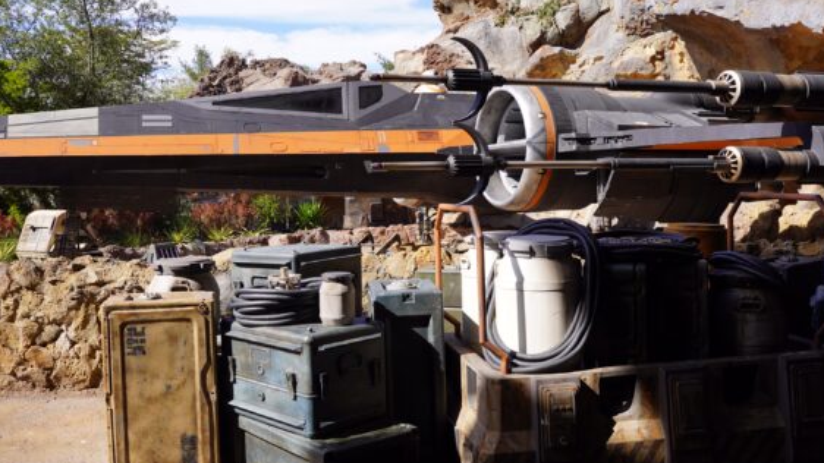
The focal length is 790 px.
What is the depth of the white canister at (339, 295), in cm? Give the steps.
Endpoints: (337, 271), (337, 326)
True span: about 35.0 cm
Apparent span = 326 - 271 = 55 px
Depth = focal length * true span / apparent span = 790 * 35.0 / 55 = 502.7 cm
